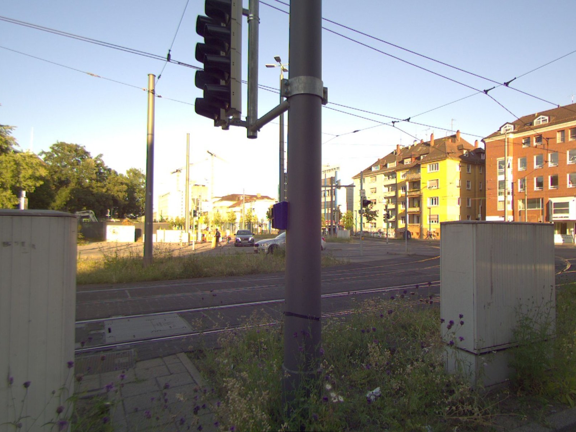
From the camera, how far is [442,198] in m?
66.4

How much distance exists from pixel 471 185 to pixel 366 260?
65085mm

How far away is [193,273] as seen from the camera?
10.5 metres

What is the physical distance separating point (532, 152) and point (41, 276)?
64451mm

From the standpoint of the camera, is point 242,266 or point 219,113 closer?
point 219,113

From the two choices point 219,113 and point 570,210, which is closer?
point 219,113

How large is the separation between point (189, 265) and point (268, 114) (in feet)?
27.1

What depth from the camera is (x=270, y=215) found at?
8.37ft

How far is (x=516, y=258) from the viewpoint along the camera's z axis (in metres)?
3.19

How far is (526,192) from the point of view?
2159 inches

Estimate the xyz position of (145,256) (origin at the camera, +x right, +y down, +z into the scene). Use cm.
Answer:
(-469, 129, 1182)

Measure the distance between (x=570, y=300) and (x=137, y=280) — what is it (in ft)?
31.6

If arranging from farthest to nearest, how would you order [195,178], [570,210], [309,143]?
[570,210], [195,178], [309,143]

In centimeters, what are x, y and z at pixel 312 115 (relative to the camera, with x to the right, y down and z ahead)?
(17, -68, 252)

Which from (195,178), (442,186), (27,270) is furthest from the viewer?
(442,186)

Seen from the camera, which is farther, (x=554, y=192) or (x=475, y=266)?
(x=554, y=192)

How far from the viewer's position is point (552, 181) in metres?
59.9

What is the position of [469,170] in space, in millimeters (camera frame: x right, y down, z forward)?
(36231, -8787, 69882)

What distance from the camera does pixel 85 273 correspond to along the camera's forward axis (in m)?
10.0

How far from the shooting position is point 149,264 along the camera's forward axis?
34.2ft

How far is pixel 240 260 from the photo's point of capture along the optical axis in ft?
44.7

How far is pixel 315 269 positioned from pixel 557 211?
179 ft

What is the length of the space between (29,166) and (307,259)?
158 feet
